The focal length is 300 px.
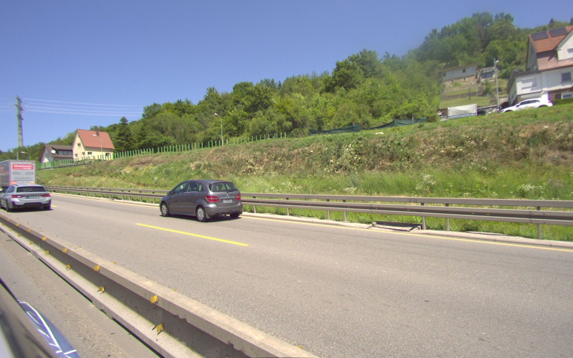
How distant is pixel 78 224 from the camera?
11.3 meters

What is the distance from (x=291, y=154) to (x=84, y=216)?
65.0ft

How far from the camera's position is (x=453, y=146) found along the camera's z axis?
22.2 m

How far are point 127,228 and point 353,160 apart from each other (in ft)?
62.9

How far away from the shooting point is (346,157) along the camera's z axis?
85.1 feet

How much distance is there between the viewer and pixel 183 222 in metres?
11.5

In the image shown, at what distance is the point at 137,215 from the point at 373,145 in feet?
64.2

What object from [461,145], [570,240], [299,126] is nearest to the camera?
[570,240]

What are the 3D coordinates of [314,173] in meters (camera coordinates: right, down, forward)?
(2.90, -0.38, 26.37)

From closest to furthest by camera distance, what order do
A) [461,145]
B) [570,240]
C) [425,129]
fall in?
1. [570,240]
2. [461,145]
3. [425,129]

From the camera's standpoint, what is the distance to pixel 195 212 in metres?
11.4

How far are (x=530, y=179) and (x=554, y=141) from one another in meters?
5.34

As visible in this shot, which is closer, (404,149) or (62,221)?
(62,221)

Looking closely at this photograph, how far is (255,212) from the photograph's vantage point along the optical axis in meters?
10.7

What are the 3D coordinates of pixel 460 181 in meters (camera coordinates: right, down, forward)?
(11.11, 0.21, 18.57)

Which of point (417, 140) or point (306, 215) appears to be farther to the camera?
point (417, 140)

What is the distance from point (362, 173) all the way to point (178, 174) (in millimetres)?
23323

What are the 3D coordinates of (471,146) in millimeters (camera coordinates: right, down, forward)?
(13950, -2232, 21909)

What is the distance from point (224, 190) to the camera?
10.4m

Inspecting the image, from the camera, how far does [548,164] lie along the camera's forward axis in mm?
18069

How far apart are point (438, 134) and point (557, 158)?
795 centimetres

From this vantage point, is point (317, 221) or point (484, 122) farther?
point (484, 122)

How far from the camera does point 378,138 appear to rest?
2784cm
